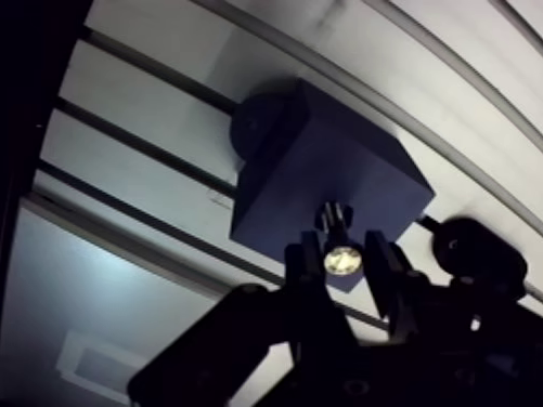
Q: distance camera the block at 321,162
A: I'd say 18.4 centimetres.
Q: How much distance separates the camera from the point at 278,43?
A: The point at 278,43 sits about 23.0 centimetres away.
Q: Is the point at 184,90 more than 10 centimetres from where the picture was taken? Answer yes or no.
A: Yes
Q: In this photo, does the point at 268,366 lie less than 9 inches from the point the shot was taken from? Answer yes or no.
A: No
